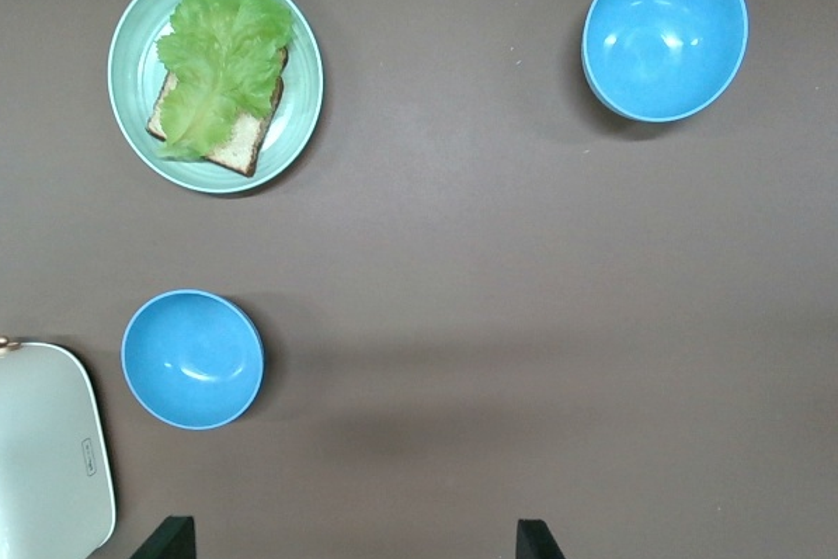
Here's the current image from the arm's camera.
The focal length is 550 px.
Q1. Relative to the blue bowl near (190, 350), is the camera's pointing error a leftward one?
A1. No.

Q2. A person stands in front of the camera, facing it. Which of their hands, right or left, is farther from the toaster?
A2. Left.

